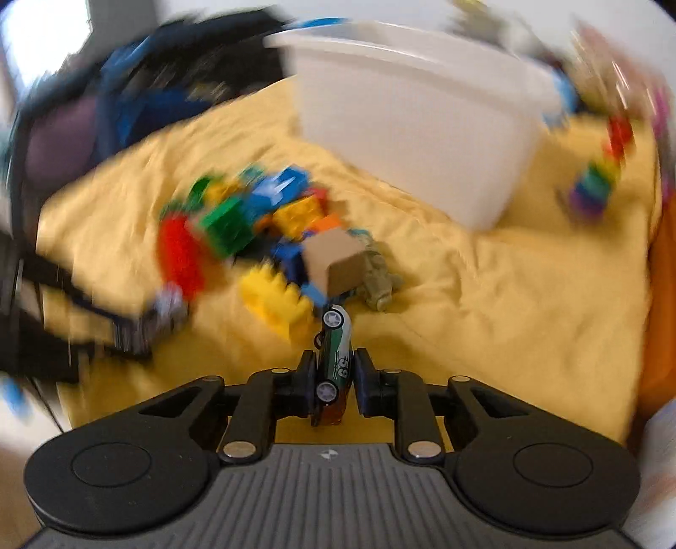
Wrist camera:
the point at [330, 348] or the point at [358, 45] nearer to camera the point at [330, 348]
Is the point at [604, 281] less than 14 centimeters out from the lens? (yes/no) no
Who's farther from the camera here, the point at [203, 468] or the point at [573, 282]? the point at [573, 282]
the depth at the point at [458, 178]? about 22.4 centimeters
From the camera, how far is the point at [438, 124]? about 20.1 centimeters
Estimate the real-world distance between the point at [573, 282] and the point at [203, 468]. about 28.5 centimeters
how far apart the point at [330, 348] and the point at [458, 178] about 17.7 centimeters
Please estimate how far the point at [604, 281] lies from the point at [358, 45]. about 28.9 centimeters
